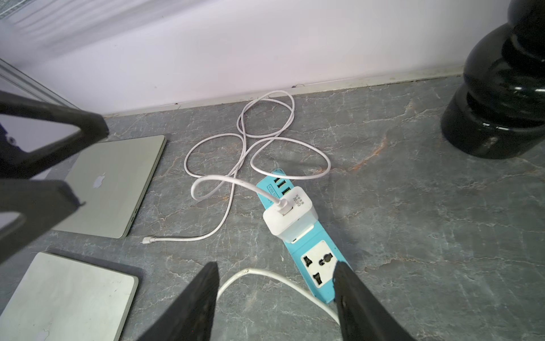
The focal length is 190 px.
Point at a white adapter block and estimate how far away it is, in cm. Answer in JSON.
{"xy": [288, 225], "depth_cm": 18.7}
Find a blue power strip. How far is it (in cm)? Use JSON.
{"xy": [299, 247], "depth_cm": 22.1}
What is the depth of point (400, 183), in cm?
24.3
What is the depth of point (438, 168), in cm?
23.6
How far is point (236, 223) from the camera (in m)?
0.295
